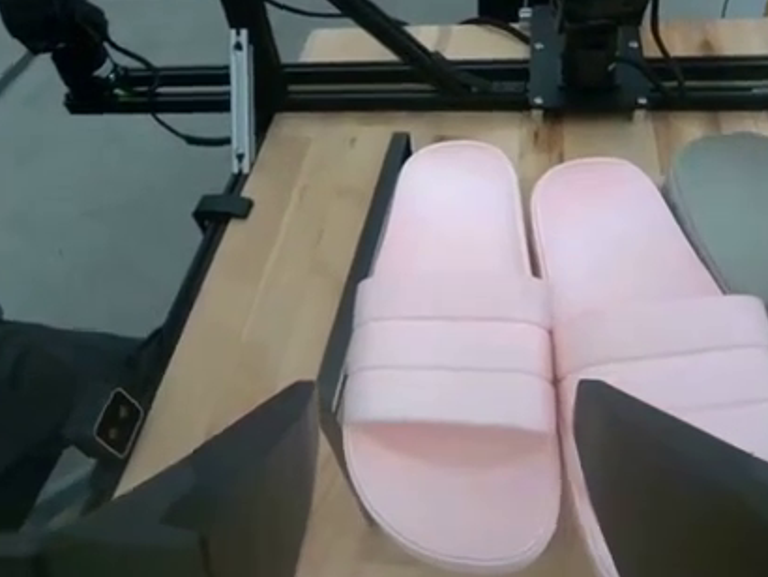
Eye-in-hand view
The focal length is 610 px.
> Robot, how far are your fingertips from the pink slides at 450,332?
15.1 centimetres
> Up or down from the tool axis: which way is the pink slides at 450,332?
down
